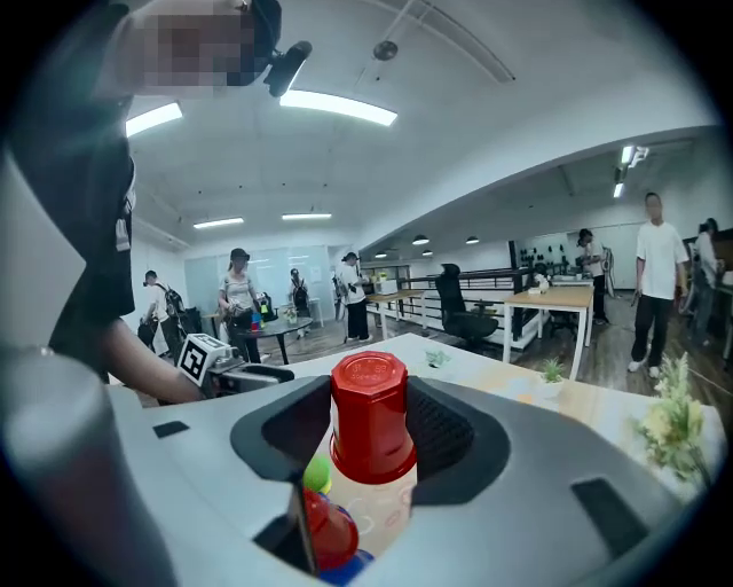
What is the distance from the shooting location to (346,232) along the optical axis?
548.8cm

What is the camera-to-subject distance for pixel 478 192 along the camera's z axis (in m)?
2.014

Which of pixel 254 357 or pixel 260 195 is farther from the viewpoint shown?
pixel 260 195

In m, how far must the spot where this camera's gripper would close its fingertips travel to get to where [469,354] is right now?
0.635

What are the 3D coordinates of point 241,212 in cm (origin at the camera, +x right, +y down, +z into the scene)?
(-377.4, -236.4, 421.1)

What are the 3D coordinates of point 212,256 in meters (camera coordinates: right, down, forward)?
(-4.404, -1.019, 3.882)

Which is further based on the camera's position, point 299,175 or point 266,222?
point 266,222

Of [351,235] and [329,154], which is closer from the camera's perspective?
[329,154]

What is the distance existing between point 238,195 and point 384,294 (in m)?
4.473

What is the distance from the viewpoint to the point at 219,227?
3.918 meters

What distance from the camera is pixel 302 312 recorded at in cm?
397.5

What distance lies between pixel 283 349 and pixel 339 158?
367.5 centimetres

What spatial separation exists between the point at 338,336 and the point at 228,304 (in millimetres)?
2250

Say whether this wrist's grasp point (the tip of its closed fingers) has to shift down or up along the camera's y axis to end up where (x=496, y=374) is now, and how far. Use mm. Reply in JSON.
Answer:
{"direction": "down", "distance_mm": 192}

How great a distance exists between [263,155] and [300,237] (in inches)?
102.12

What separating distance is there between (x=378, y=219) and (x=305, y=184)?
2.115m

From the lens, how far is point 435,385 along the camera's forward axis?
0.080m

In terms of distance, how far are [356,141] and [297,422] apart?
12.549ft

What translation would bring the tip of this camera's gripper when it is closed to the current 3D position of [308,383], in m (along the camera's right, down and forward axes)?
(-0.025, -0.003, -0.021)

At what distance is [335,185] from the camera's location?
4.056 m

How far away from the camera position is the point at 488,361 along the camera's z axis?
1.634 ft

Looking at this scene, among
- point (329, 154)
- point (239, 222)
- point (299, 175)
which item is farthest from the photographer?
point (239, 222)

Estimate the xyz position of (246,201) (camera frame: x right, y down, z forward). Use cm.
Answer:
(-332.6, -249.6, 386.4)

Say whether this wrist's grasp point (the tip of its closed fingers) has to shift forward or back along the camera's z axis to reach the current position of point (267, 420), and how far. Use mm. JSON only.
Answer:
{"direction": "back", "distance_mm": 51}

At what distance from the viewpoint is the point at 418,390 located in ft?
0.270

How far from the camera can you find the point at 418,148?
2635 millimetres

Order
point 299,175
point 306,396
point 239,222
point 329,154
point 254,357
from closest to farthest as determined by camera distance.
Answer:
point 306,396 → point 254,357 → point 329,154 → point 299,175 → point 239,222
